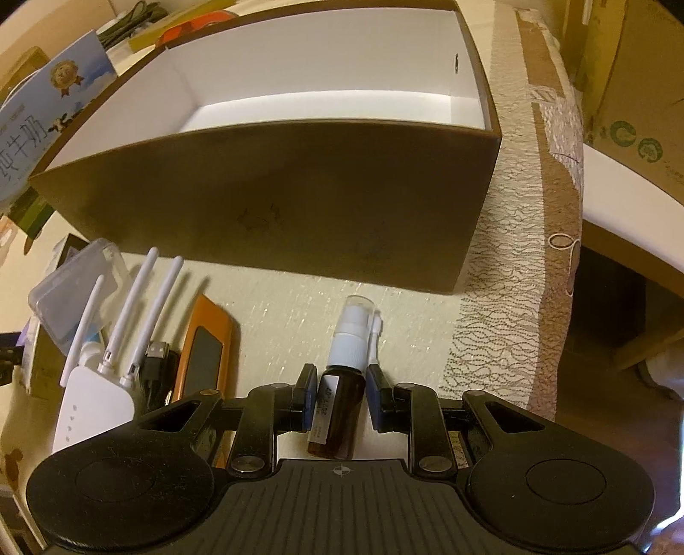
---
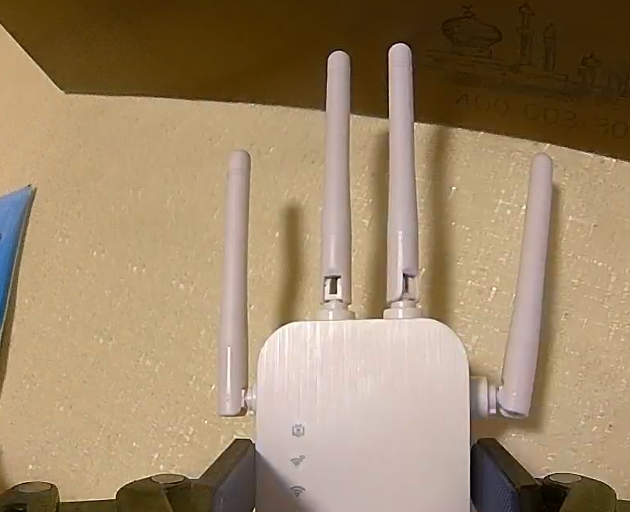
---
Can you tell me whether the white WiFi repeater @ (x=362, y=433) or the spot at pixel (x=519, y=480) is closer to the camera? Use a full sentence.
Of the white WiFi repeater @ (x=362, y=433) and the spot at pixel (x=519, y=480), the one in front from the camera's view is the spot at pixel (x=519, y=480).
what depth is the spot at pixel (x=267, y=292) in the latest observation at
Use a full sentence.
The estimated depth of the spot at pixel (x=267, y=292) in the latest observation from the camera is 8.8 inches.
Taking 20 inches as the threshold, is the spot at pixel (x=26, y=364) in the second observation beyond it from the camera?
no
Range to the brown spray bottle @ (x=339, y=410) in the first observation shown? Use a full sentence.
The estimated depth of the brown spray bottle @ (x=339, y=410) in the first observation shown from the camera is 4.9 inches.
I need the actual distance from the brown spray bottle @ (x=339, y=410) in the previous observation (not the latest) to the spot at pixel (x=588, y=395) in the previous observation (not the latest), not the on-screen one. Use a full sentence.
The distance from the brown spray bottle @ (x=339, y=410) in the previous observation (not the latest) to the spot at pixel (x=588, y=395) in the previous observation (not the latest) is 28.3 inches.
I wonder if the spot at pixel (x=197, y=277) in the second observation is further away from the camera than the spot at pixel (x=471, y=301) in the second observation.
yes
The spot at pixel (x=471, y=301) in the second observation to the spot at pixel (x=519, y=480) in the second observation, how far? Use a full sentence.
The spot at pixel (x=519, y=480) in the second observation lies at a distance from the spot at pixel (x=471, y=301) in the second observation of about 4.1 inches.
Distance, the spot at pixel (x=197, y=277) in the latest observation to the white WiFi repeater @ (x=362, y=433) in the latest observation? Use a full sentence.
In the real scene, the spot at pixel (x=197, y=277) in the latest observation and the white WiFi repeater @ (x=362, y=433) in the latest observation are separated by 4.8 inches, point to point.
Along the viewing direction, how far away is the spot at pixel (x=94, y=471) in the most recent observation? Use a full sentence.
The spot at pixel (x=94, y=471) in the most recent observation has a depth from the camera of 8.4 inches.
